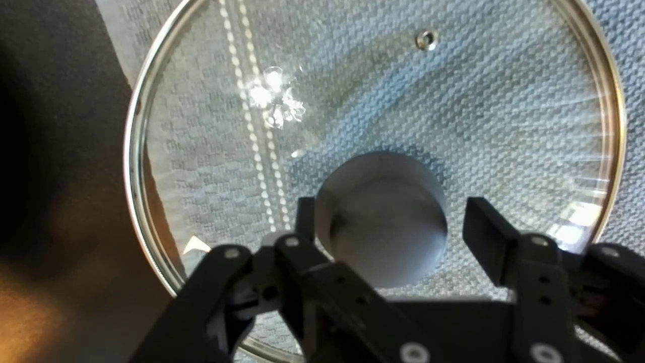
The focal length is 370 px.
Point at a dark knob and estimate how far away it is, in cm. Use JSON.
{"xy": [388, 227], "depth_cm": 15.6}
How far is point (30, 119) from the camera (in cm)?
19.2
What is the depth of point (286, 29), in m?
0.173
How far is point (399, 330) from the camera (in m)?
0.074
